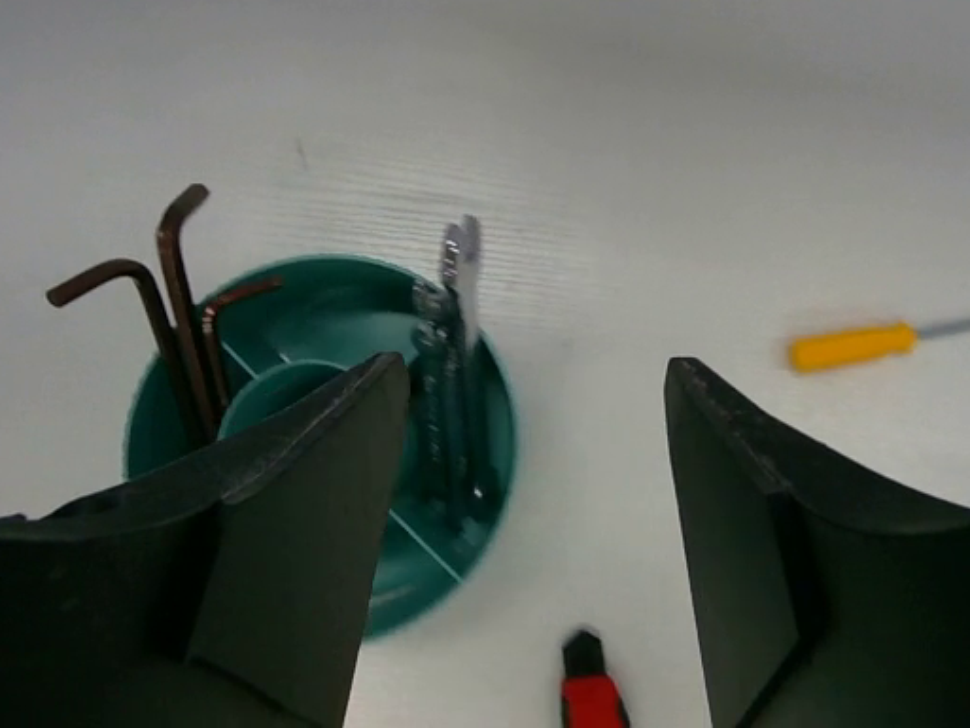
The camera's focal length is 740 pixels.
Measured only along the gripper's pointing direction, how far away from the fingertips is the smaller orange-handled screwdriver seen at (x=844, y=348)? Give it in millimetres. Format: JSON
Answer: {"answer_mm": 135}
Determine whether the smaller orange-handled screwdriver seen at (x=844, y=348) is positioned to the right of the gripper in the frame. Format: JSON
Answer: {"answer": true}
